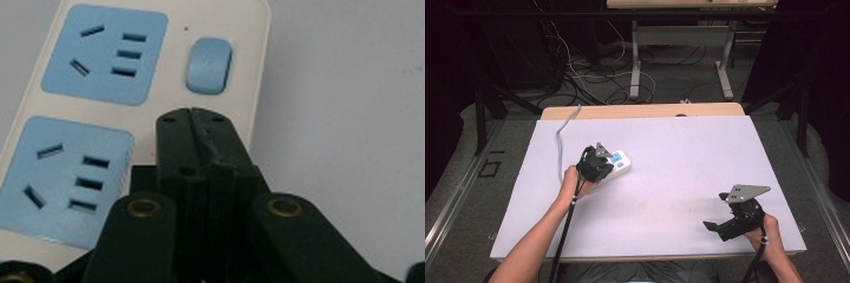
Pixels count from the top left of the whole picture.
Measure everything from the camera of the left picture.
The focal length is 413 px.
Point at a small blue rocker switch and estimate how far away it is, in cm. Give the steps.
Location: (207, 63)
Opposite edges: (187, 62), (229, 70)
Size in pixels = sqrt((229 - 187)^2 + (70 - 62)^2) = 43 px
Real size: about 1.2 cm
Depth = focal length * real size / size in pixels = 413 * 1.2 / 43 = 11.5 cm
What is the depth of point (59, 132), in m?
0.121
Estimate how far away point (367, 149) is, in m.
0.139
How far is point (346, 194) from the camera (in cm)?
13.5
